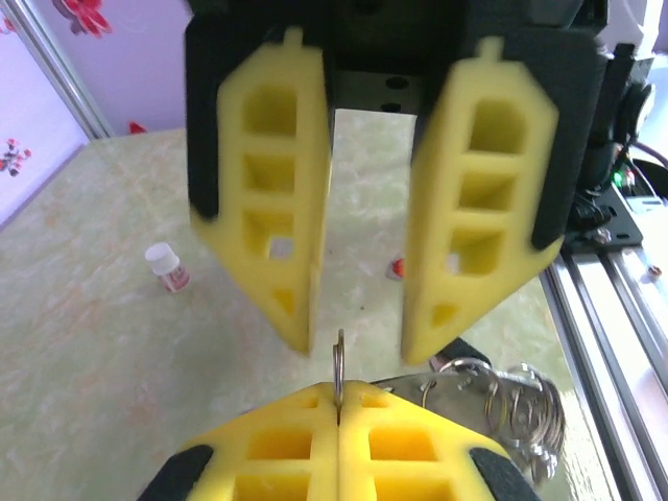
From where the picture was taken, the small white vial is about 42 cm away.
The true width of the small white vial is 3 cm.
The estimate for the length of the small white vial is 6 cm.
